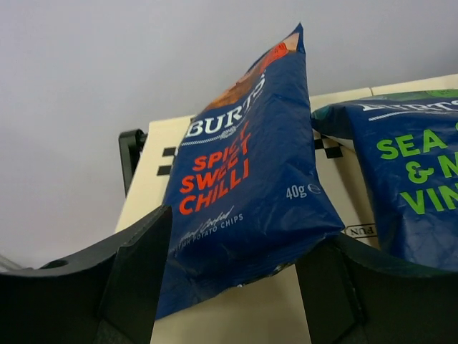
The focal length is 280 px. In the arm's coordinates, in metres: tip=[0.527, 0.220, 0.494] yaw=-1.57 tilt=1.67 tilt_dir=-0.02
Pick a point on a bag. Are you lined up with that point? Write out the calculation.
Bag: pixel (401, 135)
Going straight down, the gripper lands at: (228, 211)
Offset right in the image ≈ 0.103 m
Offset up in the image ≈ 0.039 m
Image right, in the arm's axes = (cos(yaw), sin(yaw)) = (cos(-1.57), sin(-1.57)) = (0.001, -1.000)
Image up, in the arm's axes = (-sin(yaw), cos(yaw)) = (1.000, 0.001)
Move = offset right × image right + offset up × image up = 0.103 × (0.001, -1.000) + 0.039 × (1.000, 0.001) = (0.039, -0.103) m
New position = tip + move = (0.527, 0.220) + (0.039, -0.103) = (0.566, 0.117) m
Distance to move = √(0.039² + (-0.103)²) = 0.110 m
Lined up (within 0.02 m)? 0.110 ≥ 0.02, so no
